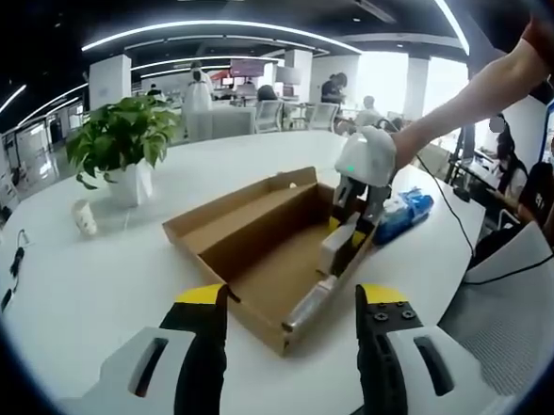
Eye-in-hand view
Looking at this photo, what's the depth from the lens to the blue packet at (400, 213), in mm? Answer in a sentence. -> From the lens, the blue packet at (400, 213) is about 383 millimetres away.
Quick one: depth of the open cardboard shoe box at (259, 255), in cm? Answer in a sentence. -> The range from the camera to the open cardboard shoe box at (259, 255) is 34.8 centimetres.
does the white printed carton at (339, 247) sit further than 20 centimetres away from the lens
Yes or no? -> yes
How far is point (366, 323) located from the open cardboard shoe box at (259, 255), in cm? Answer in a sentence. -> The Euclidean distance from point (366, 323) to the open cardboard shoe box at (259, 255) measures 28.8 centimetres.
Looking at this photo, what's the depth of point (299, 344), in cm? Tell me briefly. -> Looking through the camera, point (299, 344) is about 22.0 centimetres away.
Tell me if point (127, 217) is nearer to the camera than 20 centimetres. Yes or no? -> no
